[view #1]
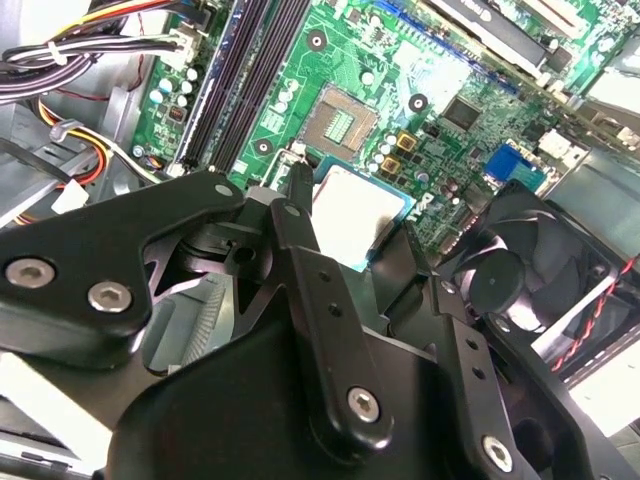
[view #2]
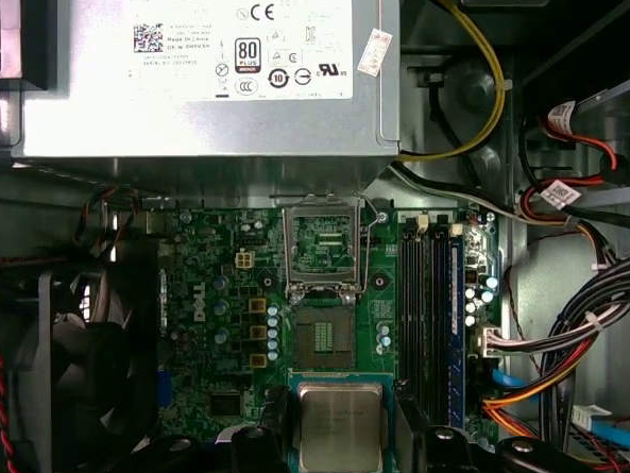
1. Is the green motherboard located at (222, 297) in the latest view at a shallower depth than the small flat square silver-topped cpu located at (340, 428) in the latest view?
No
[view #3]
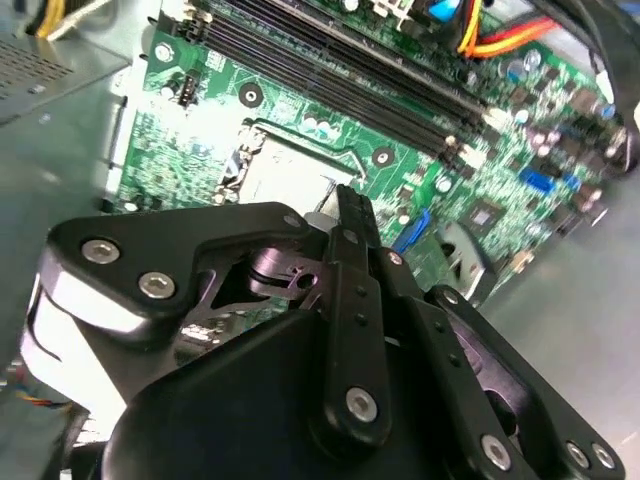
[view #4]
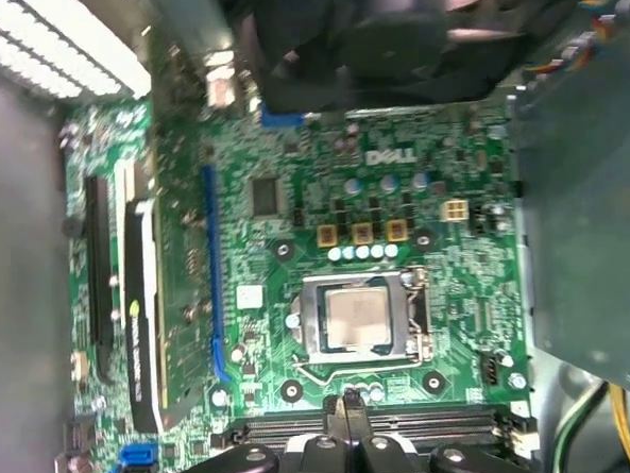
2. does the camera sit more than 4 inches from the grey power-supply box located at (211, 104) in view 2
Yes
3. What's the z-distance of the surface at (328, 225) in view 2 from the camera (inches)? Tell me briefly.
Estimated at 11.1 inches.
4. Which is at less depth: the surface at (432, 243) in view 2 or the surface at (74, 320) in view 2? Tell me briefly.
The surface at (74, 320) in view 2 is in front.
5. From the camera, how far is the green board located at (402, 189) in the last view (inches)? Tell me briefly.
The green board located at (402, 189) in the last view sits about 8.9 inches away.
